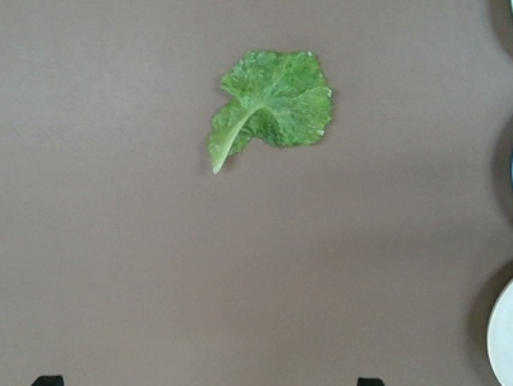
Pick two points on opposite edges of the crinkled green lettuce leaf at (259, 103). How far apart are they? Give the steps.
Physical size ≈ 14.0 cm
Opposite edges: (212, 119), (326, 83)
Size in pixels = sqrt((326 - 212)^2 + (119 - 83)^2) = 120 px
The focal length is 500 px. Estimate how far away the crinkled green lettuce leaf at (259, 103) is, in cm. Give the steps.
Depth = focal length * physical size / size in pixels = 500 * 14.0 / 120 = 58.3 cm
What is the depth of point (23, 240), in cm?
62.9
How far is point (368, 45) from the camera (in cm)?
57.1
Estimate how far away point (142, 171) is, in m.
0.61
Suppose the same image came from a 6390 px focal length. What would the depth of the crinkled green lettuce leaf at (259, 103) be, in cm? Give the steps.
Depth = focal length * physical size / size in pixels = 6390 * 14.0 / 120 = 745.5 cm
